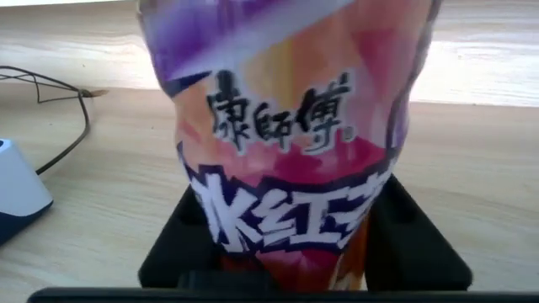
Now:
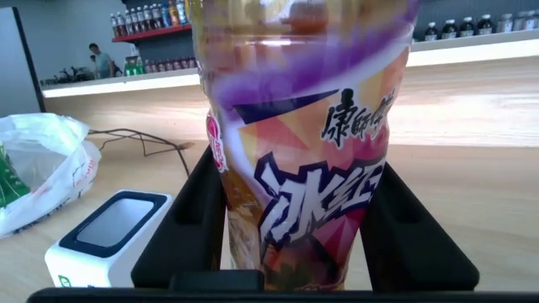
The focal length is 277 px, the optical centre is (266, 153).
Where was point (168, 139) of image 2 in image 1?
[75, 85]
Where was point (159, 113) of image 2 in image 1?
[63, 50]
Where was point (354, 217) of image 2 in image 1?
on the gripper
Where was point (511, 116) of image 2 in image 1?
[463, 68]
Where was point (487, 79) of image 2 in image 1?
[444, 21]
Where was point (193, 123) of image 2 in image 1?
[106, 65]
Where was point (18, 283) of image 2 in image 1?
out of view
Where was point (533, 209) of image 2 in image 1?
[479, 166]
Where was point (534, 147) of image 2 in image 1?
[480, 105]
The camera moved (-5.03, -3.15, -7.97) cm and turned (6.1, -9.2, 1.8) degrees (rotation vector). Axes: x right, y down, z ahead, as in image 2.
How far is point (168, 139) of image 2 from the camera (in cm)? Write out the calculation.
Same point in image 1: (75, 85)
Lens distortion: small
With the camera's turn undone = (75, 85) rotated by (-6.1, 9.2, -1.8) degrees = (136, 125)
Shift in x = 136 - 168 = -32 px
Pixels from centre = 136 - 266 = -130 px
Depth = (focal length * move right - pixels from centre * move ahead) / shift = (277 * (-5.03) - (-130) * (-7.97)) / (-32) = (-1393.31 - 1036.1) / (-32) = -2429.41 / (-32) = 75.9 cm
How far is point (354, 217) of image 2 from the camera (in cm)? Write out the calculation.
Same point in image 1: it moves with the camera, so can't triangulate
Depth ~ 8.9 cm
